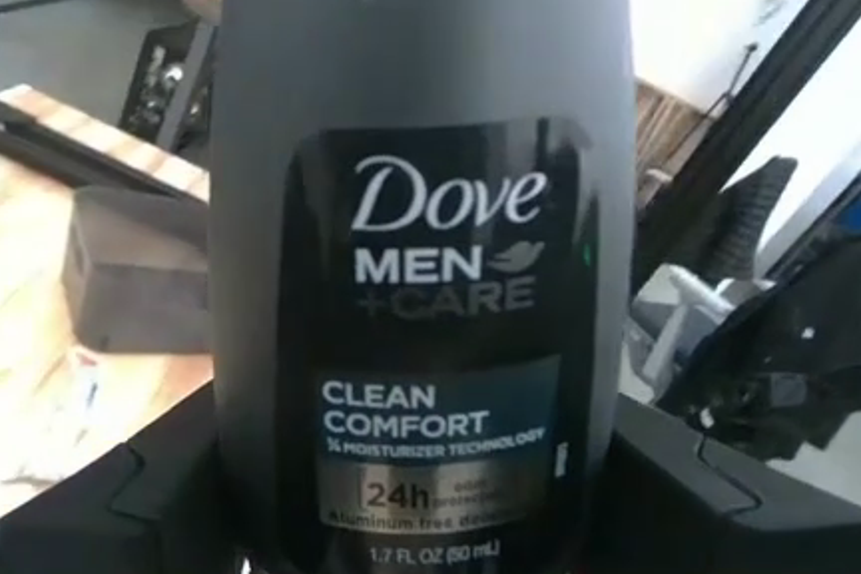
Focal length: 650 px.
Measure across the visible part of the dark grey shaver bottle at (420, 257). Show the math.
True size: about 4.3 cm
Edge pixels: (212, 257), (628, 257)
Size in the image = 628 - 212 = 416 px
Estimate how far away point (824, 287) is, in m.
1.612
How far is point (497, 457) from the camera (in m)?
0.064
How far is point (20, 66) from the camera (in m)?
2.934
